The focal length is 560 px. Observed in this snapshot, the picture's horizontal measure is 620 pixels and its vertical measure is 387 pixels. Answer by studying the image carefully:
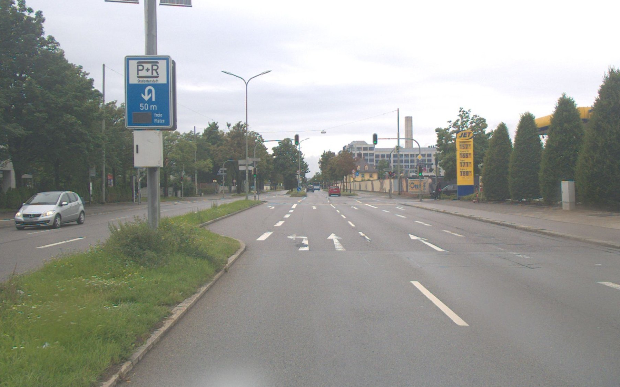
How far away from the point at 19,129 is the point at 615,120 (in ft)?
108

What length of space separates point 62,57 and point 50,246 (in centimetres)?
3012

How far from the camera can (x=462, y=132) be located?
1950 inches

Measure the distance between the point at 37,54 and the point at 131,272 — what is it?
35.9 m

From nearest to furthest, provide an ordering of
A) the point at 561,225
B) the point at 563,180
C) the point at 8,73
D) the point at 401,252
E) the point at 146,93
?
the point at 146,93 < the point at 401,252 < the point at 561,225 < the point at 563,180 < the point at 8,73

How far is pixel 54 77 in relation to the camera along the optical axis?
3842cm

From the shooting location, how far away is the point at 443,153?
54304 mm

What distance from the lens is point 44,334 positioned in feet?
15.8

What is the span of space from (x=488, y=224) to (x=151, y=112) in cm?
1593

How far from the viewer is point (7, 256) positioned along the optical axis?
14.0 m

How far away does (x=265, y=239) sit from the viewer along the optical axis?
1642 centimetres

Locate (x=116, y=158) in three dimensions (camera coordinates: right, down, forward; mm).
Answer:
(-18679, -3265, 53916)

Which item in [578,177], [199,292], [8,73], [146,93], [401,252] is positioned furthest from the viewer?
[8,73]

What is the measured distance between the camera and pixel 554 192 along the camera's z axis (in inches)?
1187

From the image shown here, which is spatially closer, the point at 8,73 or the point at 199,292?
the point at 199,292

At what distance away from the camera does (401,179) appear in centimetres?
7647

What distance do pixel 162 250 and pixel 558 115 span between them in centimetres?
2711

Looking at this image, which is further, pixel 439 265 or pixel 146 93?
pixel 146 93

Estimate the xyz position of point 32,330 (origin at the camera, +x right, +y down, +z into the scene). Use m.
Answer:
(-2.36, 1.11, 4.76)

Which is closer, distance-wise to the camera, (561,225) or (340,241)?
(340,241)

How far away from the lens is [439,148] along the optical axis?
2121 inches

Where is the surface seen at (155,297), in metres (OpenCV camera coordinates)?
(-1.91, 1.23, 6.89)

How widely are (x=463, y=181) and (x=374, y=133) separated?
923 centimetres
